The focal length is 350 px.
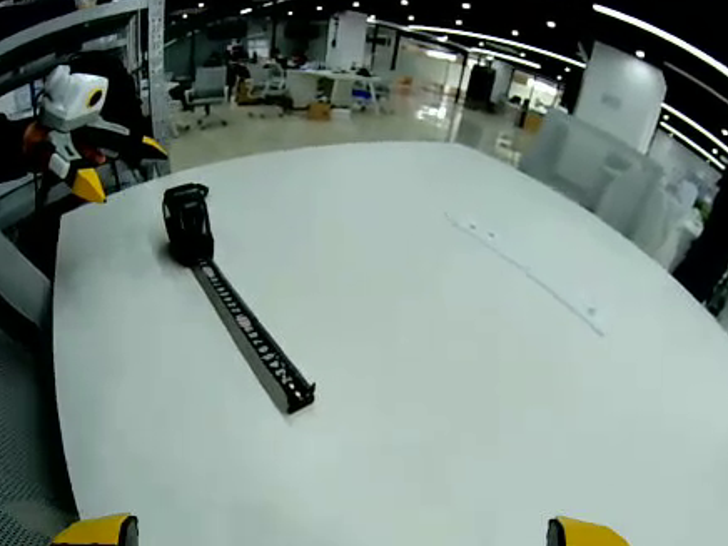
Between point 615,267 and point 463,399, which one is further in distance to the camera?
point 615,267

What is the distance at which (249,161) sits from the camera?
2.180ft

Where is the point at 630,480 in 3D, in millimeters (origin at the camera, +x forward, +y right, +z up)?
(225, 265, -178)

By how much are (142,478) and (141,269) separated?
0.854ft

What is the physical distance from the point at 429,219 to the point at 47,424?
55.0 cm

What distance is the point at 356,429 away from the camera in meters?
0.24

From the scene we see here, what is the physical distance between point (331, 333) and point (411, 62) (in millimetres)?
6065

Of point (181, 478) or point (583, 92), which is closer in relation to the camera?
point (181, 478)

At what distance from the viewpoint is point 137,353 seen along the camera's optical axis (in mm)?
265

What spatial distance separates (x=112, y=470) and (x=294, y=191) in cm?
46.9

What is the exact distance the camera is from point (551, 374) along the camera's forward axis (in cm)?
31.8

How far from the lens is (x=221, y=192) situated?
21.08 inches

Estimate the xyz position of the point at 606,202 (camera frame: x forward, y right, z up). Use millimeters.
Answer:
(936, 775, 269)

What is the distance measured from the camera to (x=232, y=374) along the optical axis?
0.27 m

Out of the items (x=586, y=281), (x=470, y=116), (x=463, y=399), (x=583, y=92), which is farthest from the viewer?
(x=470, y=116)

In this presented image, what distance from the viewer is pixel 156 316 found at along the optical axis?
0.30 metres

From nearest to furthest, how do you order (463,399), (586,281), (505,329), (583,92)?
(463,399) → (505,329) → (586,281) → (583,92)

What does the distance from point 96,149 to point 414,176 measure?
0.56 m

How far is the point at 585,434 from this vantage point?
26.4 centimetres

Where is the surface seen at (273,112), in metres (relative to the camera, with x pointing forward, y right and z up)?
(4.297, -1.154, 2.199)

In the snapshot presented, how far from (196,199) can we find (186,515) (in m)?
0.33

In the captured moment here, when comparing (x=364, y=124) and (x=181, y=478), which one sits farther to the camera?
(x=364, y=124)

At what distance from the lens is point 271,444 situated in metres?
0.22
